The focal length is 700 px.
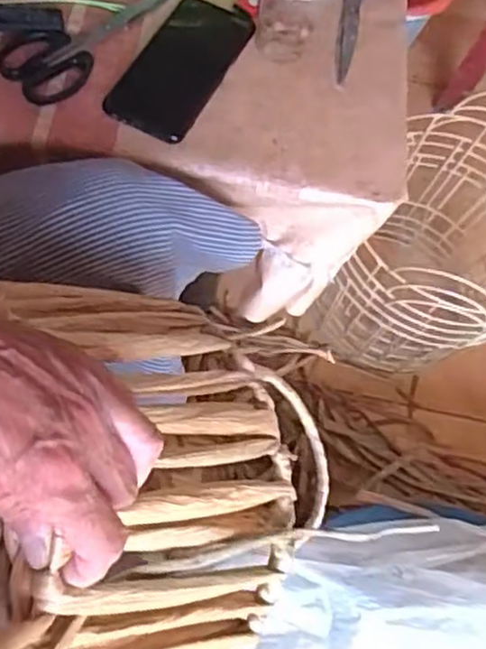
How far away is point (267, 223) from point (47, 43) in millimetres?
256

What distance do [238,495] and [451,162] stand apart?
695mm

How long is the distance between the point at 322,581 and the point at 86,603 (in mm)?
356

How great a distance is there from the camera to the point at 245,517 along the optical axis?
406 mm

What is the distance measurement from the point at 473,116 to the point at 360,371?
354mm

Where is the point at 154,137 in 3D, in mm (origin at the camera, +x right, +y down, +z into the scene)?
(-75, -156, 568)

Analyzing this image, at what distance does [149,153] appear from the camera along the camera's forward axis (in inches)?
22.20

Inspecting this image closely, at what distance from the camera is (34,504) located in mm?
271

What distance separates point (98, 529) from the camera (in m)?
0.288

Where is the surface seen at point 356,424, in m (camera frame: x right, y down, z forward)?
(0.138, 0.126, 0.960)

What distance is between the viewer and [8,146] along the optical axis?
0.548m

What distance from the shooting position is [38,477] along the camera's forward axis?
0.266 meters

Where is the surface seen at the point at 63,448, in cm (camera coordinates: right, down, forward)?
(-7.2, 4.9, 27.4)

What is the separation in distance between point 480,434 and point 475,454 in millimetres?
29

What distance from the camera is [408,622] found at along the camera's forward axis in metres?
0.635

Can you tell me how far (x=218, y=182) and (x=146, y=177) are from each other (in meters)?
0.076

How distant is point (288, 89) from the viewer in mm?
628

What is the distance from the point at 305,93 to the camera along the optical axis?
0.629m
